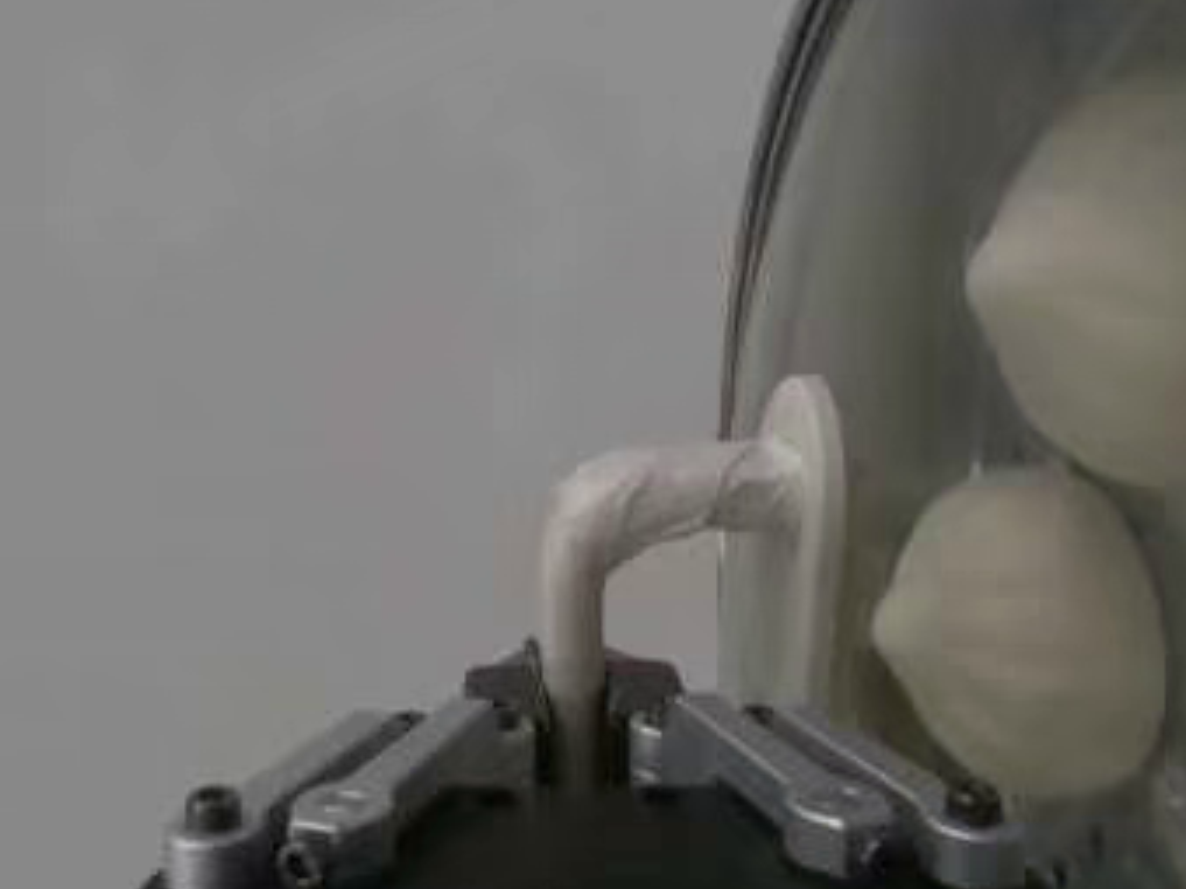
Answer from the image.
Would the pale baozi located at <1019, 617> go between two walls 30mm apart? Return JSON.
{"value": false}
